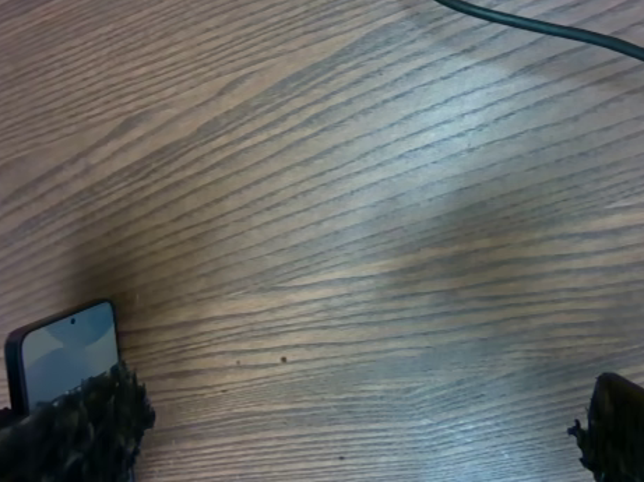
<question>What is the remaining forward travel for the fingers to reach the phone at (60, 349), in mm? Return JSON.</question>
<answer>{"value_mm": 109}</answer>
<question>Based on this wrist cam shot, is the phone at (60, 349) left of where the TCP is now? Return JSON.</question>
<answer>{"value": true}</answer>
